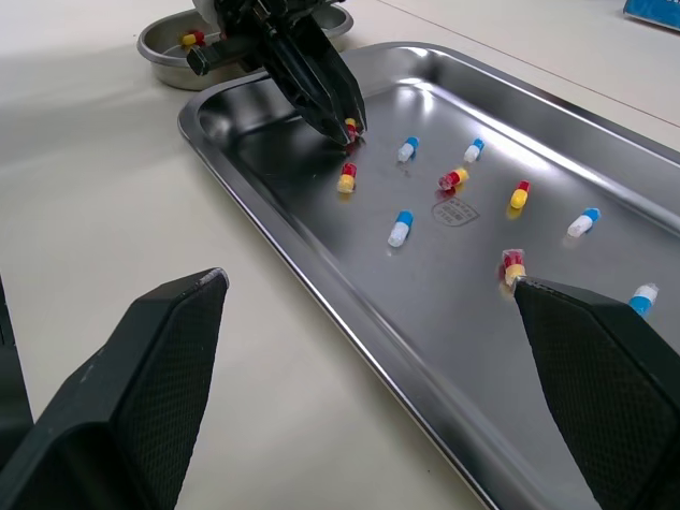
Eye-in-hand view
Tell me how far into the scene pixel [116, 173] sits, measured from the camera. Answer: It's 24.0 centimetres away.
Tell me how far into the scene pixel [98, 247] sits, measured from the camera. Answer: It's 20.0 centimetres away.
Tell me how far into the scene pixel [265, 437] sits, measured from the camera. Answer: It's 14.1 centimetres away.
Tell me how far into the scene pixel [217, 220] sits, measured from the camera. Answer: It's 21.6 centimetres away.
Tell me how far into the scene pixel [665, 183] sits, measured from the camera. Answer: It's 23.0 centimetres away.
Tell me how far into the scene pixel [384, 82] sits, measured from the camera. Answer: It's 32.3 centimetres away.
